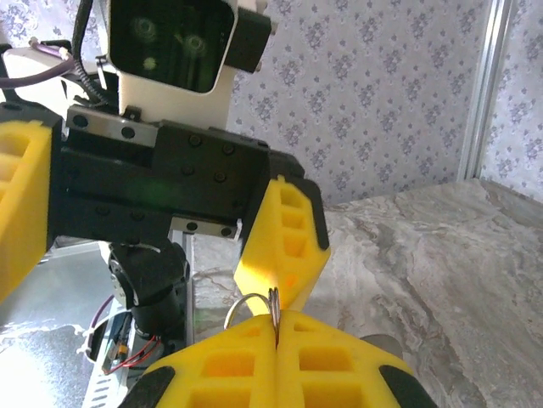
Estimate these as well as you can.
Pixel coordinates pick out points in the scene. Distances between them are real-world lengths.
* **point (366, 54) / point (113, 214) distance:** 68.0cm
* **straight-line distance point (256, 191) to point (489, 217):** 66.2cm
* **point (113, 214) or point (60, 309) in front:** Point (113, 214)
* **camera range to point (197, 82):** 13.4cm
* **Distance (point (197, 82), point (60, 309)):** 54.5cm
